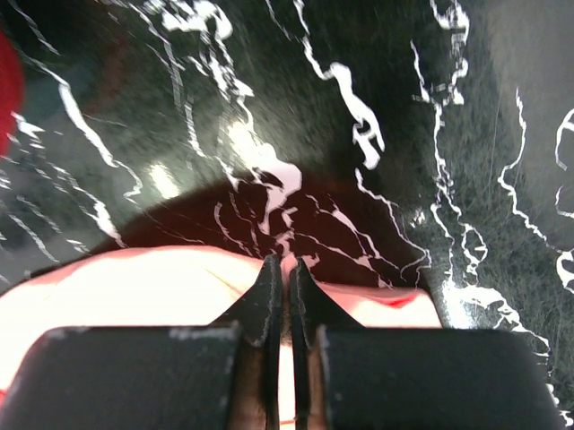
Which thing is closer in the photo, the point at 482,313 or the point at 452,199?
the point at 452,199

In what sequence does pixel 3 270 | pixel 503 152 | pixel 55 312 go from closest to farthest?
pixel 503 152 → pixel 55 312 → pixel 3 270

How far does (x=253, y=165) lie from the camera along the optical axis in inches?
7.46

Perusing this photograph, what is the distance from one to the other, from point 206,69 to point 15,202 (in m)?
0.18

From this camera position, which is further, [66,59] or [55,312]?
[55,312]

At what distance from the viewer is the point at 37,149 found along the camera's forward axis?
0.696ft

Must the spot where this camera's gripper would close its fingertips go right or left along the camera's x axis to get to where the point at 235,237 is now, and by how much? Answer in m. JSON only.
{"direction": "left", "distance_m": 0.033}

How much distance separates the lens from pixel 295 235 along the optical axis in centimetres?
20.9

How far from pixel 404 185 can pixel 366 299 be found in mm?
71

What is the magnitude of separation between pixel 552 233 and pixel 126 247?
25.7cm

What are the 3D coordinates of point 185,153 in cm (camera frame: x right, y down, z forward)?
(-5.8, -3.6, 19.4)

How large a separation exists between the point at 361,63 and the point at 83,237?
215 millimetres

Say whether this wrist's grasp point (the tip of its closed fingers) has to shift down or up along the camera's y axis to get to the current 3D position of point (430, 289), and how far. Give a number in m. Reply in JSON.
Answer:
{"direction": "down", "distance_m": 0.024}

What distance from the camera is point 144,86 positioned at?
178 millimetres

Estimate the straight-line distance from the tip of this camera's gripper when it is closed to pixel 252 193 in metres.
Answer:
0.06

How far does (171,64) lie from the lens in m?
0.17

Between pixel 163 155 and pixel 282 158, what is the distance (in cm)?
6.9

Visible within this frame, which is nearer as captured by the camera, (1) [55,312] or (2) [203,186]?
(2) [203,186]

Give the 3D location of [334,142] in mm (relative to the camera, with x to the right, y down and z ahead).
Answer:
(22, -38, 175)

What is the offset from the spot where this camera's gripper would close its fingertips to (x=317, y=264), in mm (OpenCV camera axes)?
(19, 9, 68)

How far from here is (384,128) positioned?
0.17 m

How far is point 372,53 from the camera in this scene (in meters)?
0.15

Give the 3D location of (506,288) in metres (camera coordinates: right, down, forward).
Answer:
(0.124, 0.040, 0.200)

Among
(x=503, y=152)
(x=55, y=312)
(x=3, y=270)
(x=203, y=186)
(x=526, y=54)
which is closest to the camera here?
(x=526, y=54)

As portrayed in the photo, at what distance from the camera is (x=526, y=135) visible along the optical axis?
0.511ft

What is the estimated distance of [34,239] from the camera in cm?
25.7

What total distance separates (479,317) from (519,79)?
14.0 cm
